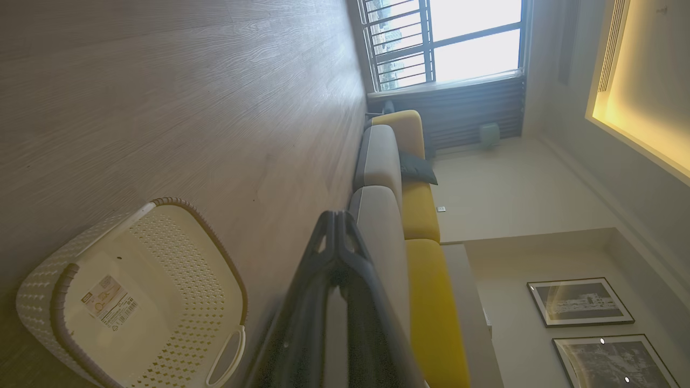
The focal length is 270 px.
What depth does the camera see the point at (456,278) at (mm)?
2139 mm

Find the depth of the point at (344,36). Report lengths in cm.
280.8 cm

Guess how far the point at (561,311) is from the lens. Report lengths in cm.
200.1 cm

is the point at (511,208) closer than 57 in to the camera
no

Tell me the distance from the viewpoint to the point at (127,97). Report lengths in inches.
19.7 in

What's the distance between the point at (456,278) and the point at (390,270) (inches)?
43.8 in

